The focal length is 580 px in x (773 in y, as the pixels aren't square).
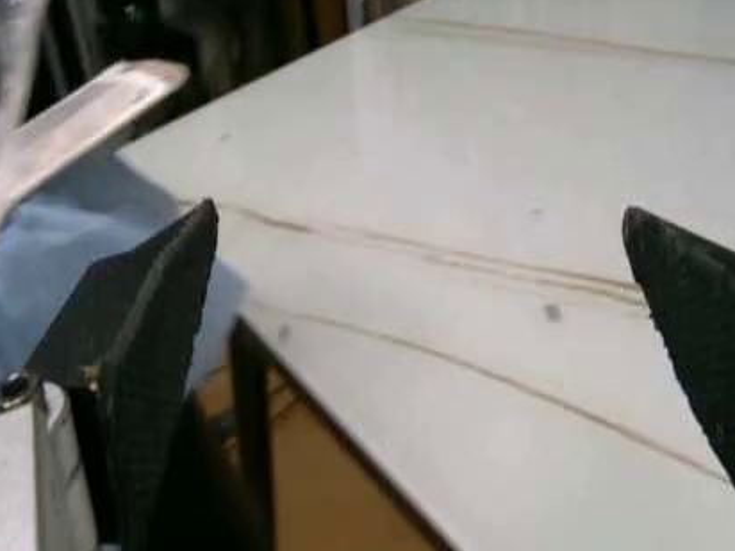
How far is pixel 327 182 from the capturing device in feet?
1.625

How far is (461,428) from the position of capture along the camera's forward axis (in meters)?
0.295

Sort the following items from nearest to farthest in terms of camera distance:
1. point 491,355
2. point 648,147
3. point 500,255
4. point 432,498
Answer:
point 432,498 < point 491,355 < point 500,255 < point 648,147

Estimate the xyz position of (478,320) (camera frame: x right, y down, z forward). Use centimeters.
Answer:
(6.6, 2.0, 34.7)

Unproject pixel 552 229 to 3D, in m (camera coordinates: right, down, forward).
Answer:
(0.126, -0.024, 0.396)

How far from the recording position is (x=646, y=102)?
0.497 metres

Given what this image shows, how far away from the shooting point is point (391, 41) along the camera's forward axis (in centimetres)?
72.3

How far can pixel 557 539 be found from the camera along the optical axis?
248 millimetres

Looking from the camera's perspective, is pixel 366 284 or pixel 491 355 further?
pixel 366 284

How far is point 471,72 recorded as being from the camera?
61.1 centimetres

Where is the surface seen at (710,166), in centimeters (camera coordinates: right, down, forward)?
(24.7, -5.9, 41.4)

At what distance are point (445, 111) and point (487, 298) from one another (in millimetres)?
232

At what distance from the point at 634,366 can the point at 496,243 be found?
4.64 inches

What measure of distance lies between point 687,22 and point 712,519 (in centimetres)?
49.6

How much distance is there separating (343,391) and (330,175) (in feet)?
0.694

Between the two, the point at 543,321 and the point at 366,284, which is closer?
the point at 543,321

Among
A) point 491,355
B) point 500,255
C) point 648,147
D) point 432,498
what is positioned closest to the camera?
point 432,498

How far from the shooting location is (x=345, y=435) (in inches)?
12.09

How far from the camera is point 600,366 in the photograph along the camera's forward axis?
30.7 centimetres

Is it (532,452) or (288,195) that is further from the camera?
(288,195)

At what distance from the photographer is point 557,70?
0.572 m

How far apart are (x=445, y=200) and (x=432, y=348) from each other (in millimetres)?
133

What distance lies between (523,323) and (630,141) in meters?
0.197
